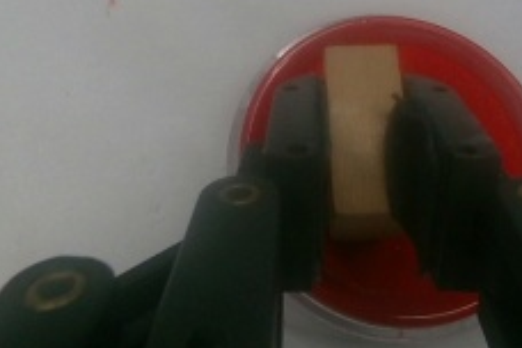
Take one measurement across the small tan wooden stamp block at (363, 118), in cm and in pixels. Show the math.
Actual span ≈ 3.6 cm
Edges: (361, 47), (369, 239)
Span in pixels = sqrt((369 - 361)^2 + (239 - 47)^2) = 192 px
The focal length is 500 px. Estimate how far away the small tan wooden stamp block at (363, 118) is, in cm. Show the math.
Depth = focal length * actual span / span in pixels = 500 * 3.6 / 192 = 9.4 cm
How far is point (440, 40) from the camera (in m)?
0.129
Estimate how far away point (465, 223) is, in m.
0.074
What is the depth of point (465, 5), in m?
0.154
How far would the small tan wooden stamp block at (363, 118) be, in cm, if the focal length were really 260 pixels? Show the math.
Depth = focal length * actual span / span in pixels = 260 * 3.6 / 192 = 4.9 cm
